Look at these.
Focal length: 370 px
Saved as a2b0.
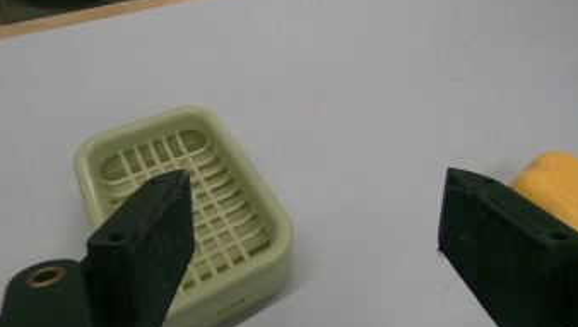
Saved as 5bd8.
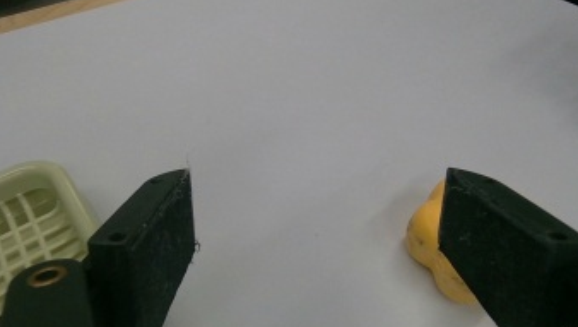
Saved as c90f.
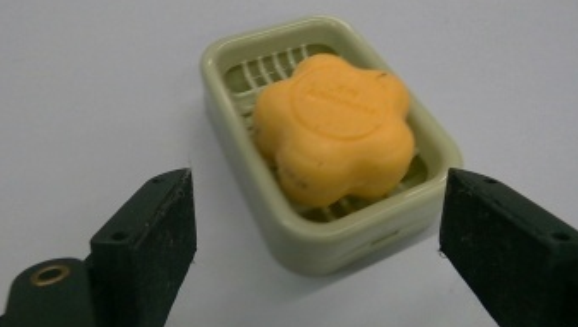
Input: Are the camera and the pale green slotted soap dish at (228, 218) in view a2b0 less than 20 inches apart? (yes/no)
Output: Yes.
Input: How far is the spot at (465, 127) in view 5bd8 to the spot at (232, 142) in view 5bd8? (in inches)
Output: ~6.6 inches.
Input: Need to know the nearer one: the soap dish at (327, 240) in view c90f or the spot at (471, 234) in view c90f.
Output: The spot at (471, 234) in view c90f.
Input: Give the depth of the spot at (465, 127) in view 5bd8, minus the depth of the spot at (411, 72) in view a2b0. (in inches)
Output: -2.3 inches.
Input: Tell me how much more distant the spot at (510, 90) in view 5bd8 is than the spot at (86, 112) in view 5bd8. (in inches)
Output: ~1.8 inches.
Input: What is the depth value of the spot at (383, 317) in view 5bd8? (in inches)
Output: ~7.1 inches.
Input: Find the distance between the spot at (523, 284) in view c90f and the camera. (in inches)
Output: ~2.8 inches.
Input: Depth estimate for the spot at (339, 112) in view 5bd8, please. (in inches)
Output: ~10.8 inches.
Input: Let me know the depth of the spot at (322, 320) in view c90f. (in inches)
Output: ~5.8 inches.
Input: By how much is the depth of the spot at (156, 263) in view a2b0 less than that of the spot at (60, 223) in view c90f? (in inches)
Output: 3.6 inches.
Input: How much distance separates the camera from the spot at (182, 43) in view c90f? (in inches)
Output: ~9.4 inches.
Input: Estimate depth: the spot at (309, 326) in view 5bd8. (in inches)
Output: ~6.9 inches.
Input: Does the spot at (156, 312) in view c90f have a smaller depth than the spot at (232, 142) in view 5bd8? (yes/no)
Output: Yes.
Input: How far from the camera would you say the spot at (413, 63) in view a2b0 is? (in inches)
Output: ~13.3 inches.
